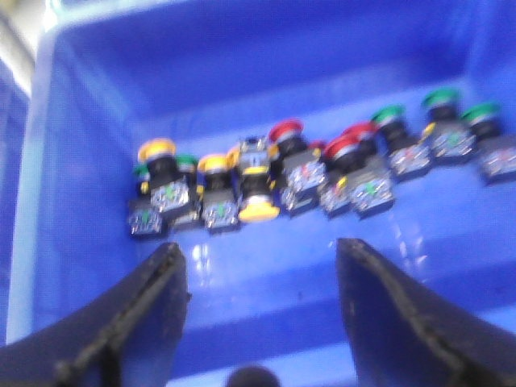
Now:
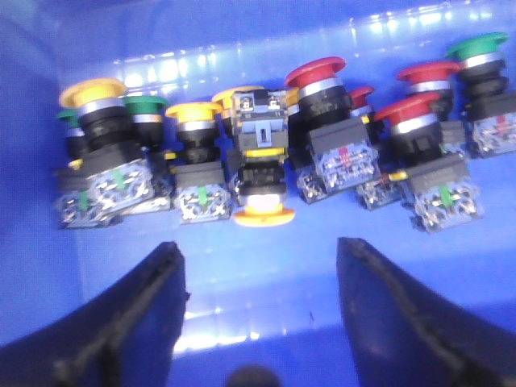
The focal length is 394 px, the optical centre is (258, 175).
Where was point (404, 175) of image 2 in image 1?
[344, 180]
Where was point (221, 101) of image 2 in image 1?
[232, 155]
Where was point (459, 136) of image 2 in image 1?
[381, 164]
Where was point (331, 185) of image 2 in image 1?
[298, 190]
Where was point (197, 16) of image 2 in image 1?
[218, 116]
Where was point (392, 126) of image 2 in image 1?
[334, 154]
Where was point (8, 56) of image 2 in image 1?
[111, 134]
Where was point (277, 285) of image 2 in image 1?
[274, 277]
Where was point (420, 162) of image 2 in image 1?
[352, 170]
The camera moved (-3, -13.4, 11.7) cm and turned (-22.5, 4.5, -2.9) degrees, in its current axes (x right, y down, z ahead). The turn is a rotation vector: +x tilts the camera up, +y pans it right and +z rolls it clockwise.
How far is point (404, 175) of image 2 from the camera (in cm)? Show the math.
In image 1: (344, 180)
Lens distortion: small
With the camera's turn undone = (344, 180) rotated by (22.5, -4.5, 2.9) degrees = (321, 23)
Shift in y = 23 - 175 = -152 px
Pixels from centre = 23 - 175 = -152 px
Depth = (focal length * move down - pixels from centre * move ahead) / shift = (394 * (-13.4) - (-152) * 11.7) / (-152) = (-5279.6 - (-1778.4)) / (-152) = -3501.2 / (-152) = 23.0 cm
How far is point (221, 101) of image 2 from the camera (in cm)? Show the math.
In image 1: (232, 155)
Lens distortion: small
With the camera's turn undone = (232, 155) rotated by (22.5, -4.5, 2.9) degrees = (201, -15)
Shift in y = -15 - 101 = -116 px
Pixels from centre = -15 - 175 = -190 px
Depth = (focal length * move down - pixels from centre * move ahead) / shift = (394 * (-13.4) - (-190) * 11.7) / (-116) = (-5279.6 - (-2223)) / (-116) = -3056.6 / (-116) = 26.3 cm
